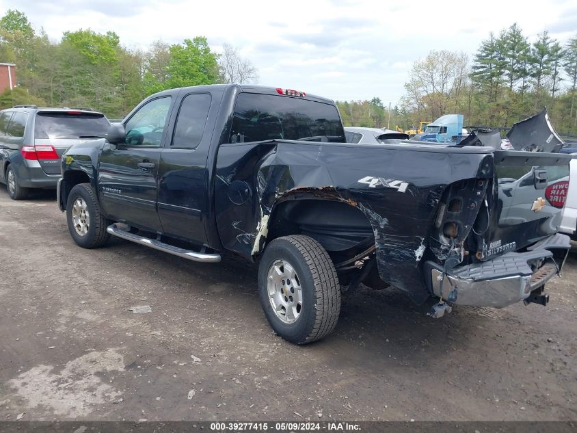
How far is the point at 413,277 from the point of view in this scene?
3025 millimetres

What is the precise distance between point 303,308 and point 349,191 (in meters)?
0.95

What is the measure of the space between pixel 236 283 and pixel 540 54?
50.4 m

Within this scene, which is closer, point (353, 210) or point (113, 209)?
point (353, 210)

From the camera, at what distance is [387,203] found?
9.96 feet

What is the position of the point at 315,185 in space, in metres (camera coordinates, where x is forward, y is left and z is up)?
(3.37, -0.19, 0.23)

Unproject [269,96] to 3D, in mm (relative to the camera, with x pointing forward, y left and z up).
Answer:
(4551, 183, 1161)

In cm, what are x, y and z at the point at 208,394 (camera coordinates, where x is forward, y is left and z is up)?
(299, 51, -113)

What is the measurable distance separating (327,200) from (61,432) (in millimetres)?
2281

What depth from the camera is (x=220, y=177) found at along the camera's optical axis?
4.08 m

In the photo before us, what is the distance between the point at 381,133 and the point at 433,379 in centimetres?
672

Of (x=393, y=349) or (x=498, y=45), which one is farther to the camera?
(x=498, y=45)

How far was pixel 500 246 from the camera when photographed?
3.30 meters

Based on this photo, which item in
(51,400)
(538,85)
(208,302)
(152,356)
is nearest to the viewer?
(51,400)

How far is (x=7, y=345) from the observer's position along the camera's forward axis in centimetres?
354

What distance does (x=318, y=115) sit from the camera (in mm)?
5101

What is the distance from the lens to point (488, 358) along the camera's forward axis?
3.57 metres

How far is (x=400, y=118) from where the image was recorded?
54.0 meters

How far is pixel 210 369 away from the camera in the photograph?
329 centimetres

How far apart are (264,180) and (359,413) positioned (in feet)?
6.05

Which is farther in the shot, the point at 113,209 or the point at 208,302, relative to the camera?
the point at 113,209

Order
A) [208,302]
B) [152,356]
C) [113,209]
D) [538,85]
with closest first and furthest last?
[152,356], [208,302], [113,209], [538,85]

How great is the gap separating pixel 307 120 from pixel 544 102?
47.8 meters
